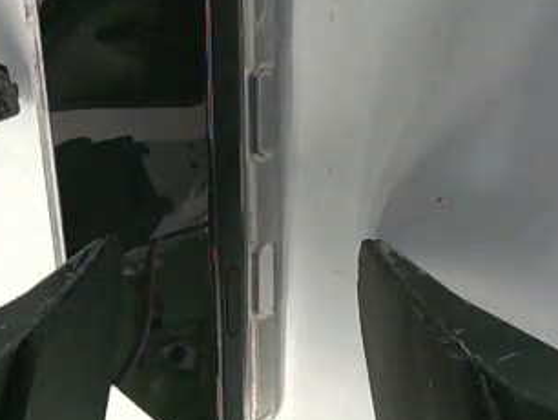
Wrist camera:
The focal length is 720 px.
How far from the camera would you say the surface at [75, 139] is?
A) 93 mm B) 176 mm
B
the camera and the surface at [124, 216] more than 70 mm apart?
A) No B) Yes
B
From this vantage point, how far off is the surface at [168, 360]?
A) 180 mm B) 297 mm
A
